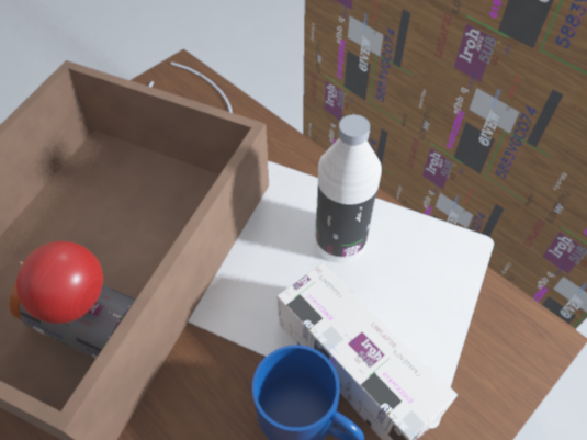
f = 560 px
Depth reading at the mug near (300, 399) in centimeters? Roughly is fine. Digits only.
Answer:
60
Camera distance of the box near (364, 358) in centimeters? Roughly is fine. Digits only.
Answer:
56
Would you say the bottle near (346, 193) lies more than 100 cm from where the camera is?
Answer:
No.
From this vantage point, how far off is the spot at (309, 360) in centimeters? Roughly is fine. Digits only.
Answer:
58
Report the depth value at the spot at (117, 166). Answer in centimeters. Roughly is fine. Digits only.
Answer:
80
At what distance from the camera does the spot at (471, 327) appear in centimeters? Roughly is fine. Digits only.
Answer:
66
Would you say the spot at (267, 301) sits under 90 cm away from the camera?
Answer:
Yes.
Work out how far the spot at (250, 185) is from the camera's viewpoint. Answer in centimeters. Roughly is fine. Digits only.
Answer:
71
